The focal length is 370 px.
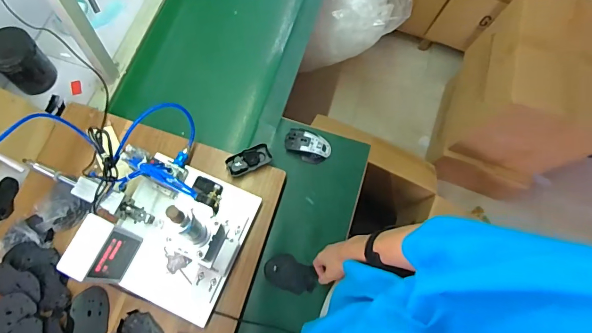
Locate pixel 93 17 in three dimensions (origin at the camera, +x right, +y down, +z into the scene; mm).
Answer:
(-601, -442, 1013)

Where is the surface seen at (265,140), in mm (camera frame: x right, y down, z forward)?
(-84, -68, 957)

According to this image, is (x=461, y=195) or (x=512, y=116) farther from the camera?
(x=461, y=195)

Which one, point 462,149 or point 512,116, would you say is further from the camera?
point 462,149

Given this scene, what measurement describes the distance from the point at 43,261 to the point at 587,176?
2.207m

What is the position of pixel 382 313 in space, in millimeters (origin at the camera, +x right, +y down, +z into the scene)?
(103, 181, 476)

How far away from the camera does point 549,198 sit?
1.866 m

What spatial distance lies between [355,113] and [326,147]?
103.5cm

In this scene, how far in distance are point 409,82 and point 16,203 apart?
5.934 ft

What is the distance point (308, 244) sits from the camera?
89.4cm

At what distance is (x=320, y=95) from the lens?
184.5 cm

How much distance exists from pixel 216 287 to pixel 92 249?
277 millimetres

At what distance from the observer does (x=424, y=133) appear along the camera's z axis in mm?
1997

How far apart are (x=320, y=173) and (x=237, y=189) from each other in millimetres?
218

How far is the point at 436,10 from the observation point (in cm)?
175.3

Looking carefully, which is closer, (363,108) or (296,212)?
(296,212)

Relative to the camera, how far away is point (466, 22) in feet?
5.814

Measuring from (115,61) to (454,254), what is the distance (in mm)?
964

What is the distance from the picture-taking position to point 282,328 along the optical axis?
827mm

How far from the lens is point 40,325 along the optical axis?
0.701 meters

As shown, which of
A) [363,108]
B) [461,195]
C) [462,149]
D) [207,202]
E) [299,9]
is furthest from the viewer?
[363,108]

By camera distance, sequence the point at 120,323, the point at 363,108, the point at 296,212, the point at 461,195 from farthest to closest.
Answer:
the point at 363,108, the point at 461,195, the point at 296,212, the point at 120,323

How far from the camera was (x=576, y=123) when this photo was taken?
1254 millimetres
